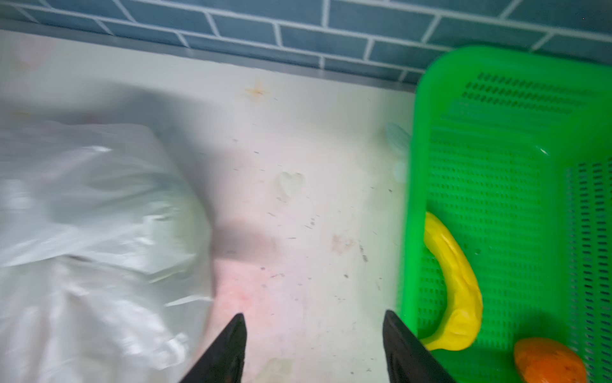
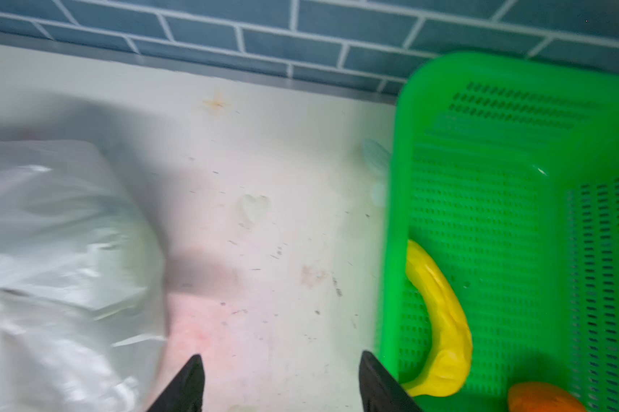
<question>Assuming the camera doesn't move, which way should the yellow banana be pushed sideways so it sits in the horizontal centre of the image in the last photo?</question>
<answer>Left</answer>
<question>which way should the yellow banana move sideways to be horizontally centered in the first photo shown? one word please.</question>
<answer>Left</answer>
